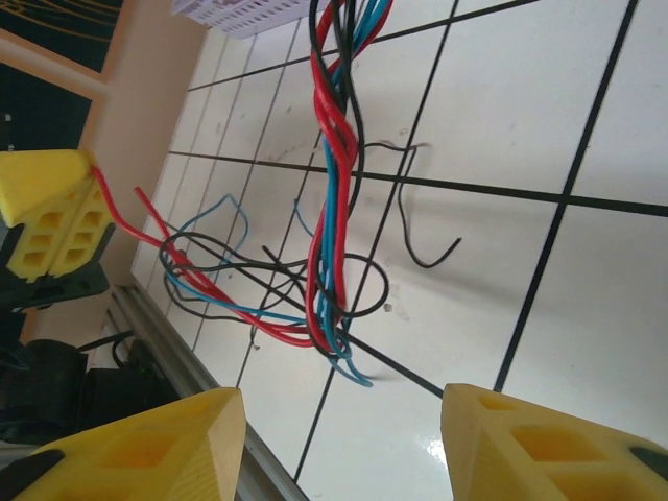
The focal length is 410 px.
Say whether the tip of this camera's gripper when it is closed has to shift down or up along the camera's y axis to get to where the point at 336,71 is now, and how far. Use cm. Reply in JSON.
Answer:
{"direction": "up", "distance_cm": 7.9}

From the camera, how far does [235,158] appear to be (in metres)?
0.440

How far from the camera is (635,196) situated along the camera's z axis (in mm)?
153

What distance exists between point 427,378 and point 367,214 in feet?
0.353

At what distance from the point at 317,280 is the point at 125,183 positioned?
660 mm

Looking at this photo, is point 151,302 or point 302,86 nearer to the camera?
point 302,86

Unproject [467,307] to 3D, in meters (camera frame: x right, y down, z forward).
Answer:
(0.063, 0.025, 0.195)

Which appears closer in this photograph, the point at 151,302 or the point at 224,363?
the point at 224,363

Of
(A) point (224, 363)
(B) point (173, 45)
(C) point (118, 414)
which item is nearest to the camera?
(A) point (224, 363)

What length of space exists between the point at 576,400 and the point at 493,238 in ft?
0.248

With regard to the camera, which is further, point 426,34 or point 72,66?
point 72,66

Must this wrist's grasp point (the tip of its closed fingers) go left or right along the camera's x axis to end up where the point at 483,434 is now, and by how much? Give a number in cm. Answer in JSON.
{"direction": "right", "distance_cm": 2.3}

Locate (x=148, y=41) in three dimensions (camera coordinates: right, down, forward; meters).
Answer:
(-0.298, -0.345, 0.659)

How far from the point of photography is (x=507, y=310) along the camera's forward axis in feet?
0.589

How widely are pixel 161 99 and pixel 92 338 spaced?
42.5 cm

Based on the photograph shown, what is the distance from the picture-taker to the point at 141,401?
0.422m

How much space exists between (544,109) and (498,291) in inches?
3.41

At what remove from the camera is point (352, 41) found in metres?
0.098

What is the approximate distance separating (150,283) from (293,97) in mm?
339

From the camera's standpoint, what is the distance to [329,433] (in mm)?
244

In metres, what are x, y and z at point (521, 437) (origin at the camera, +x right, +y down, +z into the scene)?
(0.032, 0.031, 0.069)

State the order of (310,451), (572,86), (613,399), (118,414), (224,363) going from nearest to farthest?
(613,399) < (572,86) < (310,451) < (224,363) < (118,414)

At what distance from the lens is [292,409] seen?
0.275 meters

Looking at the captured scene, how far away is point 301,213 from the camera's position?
12.59 inches

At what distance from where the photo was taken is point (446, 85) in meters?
0.237

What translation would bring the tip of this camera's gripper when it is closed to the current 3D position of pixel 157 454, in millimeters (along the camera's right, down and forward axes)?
(-34, 1, -20)

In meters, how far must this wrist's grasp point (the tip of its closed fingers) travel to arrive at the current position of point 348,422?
0.155
